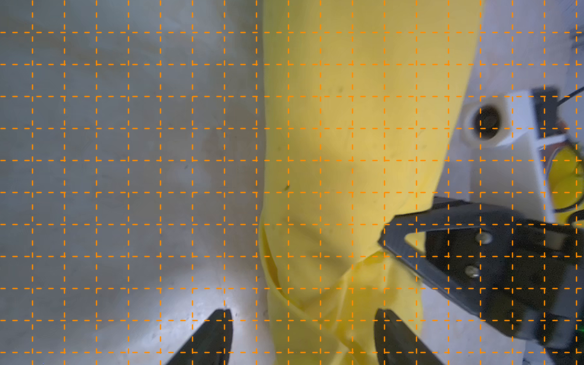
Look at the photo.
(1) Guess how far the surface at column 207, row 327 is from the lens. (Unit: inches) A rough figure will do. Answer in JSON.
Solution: {"value_in": 3}
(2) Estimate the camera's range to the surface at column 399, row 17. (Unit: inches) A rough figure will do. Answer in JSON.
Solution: {"value_in": 3}
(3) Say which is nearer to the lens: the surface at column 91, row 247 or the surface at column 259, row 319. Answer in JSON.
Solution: {"value": "surface at column 91, row 247"}
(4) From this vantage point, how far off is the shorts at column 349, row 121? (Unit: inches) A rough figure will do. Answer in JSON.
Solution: {"value_in": 3}
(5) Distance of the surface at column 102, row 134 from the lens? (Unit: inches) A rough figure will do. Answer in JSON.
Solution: {"value_in": 4}
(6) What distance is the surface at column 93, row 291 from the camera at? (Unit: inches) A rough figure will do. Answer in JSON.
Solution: {"value_in": 4}
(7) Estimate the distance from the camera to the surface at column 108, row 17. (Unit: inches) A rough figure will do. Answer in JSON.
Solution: {"value_in": 4}
